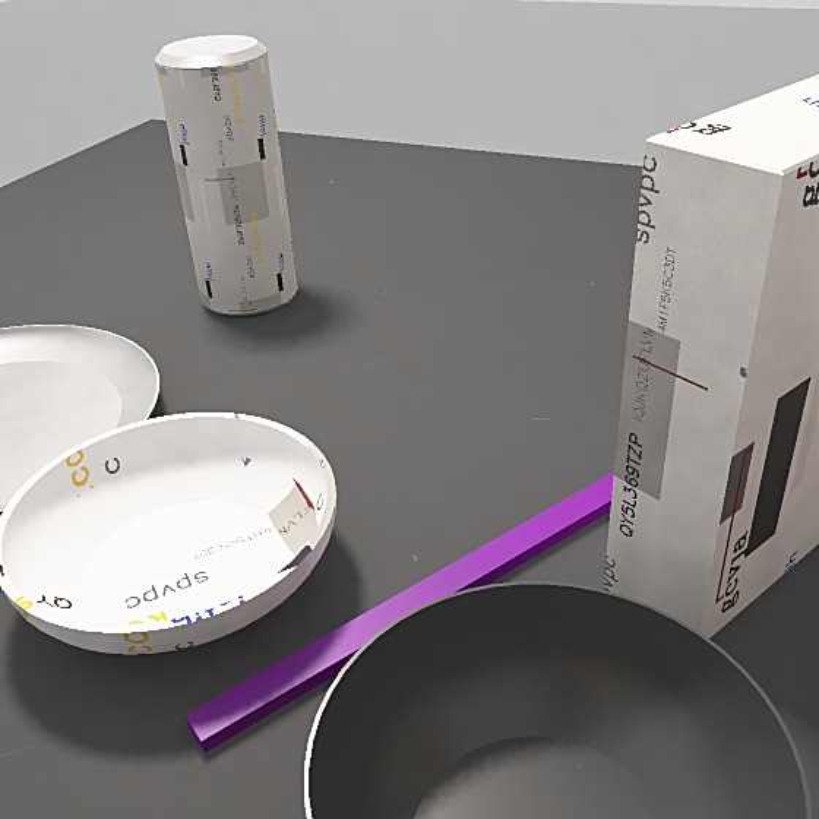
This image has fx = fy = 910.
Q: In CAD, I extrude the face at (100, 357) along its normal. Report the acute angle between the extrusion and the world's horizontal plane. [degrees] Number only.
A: 70
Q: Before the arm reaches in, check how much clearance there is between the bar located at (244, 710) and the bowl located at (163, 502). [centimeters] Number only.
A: 1.5
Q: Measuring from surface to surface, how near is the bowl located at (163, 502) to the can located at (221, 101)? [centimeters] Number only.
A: 13.4
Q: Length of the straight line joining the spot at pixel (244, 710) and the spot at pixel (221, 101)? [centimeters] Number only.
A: 28.0
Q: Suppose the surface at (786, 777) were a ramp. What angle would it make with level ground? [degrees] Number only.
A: 84
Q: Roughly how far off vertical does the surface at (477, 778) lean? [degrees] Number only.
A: 90
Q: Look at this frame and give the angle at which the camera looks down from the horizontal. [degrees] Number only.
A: 34
